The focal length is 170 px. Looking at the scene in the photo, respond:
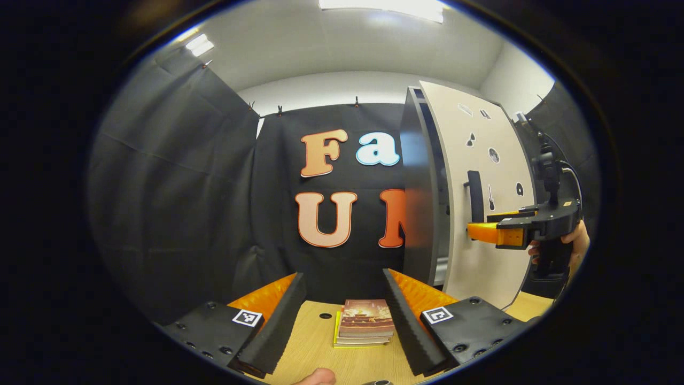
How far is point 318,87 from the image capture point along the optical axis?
178.8 centimetres

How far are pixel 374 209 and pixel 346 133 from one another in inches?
19.46

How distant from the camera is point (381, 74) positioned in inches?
67.55

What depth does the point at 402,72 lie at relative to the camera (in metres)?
1.695

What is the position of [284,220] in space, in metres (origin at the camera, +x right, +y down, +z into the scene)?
(-0.297, 0.161, 0.852)

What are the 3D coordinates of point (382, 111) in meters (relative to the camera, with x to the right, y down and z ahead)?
(0.253, -0.574, 0.919)

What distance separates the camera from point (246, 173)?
0.880m

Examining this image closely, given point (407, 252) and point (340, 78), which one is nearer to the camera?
point (407, 252)

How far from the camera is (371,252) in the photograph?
0.735 meters

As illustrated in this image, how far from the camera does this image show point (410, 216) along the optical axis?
578mm

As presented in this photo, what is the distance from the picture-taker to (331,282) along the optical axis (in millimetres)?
755

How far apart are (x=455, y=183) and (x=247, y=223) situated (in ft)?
3.152

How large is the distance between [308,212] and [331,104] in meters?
0.809

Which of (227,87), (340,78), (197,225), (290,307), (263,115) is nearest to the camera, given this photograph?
(290,307)

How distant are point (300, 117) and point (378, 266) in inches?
42.84

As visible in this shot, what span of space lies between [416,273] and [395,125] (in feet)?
2.743

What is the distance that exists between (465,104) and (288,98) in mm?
2078

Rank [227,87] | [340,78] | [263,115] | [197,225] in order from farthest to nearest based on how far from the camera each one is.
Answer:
[340,78] > [263,115] > [227,87] > [197,225]

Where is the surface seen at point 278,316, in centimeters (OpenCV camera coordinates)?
(-3.7, 8.2, 7.1)

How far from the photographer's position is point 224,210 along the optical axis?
0.689 meters

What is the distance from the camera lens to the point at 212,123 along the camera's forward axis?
0.599 m

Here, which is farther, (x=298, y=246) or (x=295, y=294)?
(x=298, y=246)
